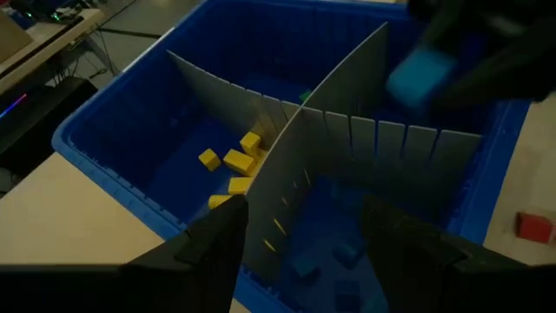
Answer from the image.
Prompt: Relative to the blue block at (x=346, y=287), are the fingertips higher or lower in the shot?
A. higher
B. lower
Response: A.

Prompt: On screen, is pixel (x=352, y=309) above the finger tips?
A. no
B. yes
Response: A.

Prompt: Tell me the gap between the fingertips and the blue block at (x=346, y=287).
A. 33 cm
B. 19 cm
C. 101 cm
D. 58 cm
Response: A.

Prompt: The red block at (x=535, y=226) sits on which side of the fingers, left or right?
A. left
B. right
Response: B.

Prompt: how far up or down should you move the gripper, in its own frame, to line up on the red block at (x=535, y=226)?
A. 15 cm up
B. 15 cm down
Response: B.

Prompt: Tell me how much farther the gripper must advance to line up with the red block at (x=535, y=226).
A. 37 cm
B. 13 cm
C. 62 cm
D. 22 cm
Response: D.

